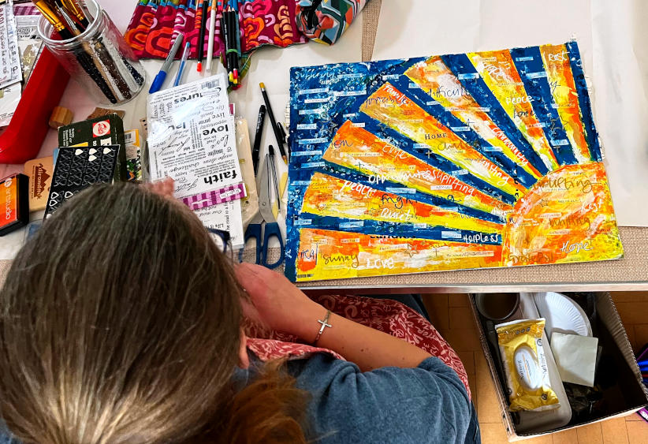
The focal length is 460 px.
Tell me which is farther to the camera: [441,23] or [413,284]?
[441,23]

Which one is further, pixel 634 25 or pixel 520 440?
pixel 520 440

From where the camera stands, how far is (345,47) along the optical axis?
891 mm

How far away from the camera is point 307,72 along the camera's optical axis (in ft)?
2.87

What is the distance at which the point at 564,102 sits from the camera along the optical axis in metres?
0.77

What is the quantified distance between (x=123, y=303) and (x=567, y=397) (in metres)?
1.03

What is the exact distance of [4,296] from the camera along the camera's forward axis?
42 cm

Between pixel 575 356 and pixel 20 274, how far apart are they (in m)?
1.12

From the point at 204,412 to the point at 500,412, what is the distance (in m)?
1.07

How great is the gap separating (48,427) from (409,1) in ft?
2.89

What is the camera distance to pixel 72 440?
0.38 metres

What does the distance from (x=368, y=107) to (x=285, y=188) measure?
21 cm

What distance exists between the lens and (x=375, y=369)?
632mm

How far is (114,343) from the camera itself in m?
0.38

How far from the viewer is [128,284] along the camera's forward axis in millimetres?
395

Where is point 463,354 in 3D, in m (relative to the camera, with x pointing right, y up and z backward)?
(0.40, -0.38, -1.32)

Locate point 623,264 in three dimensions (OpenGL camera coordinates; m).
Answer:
(0.45, -0.06, -0.69)

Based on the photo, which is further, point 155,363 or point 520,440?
point 520,440

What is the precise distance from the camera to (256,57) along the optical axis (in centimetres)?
92

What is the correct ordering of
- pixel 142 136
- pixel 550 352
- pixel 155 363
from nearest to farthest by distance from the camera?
pixel 155 363
pixel 142 136
pixel 550 352

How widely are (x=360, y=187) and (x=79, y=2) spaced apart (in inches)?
22.1

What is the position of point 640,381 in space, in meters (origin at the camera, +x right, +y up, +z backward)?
(0.70, -0.35, -1.02)

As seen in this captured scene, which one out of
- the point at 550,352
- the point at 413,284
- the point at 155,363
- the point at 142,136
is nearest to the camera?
the point at 155,363
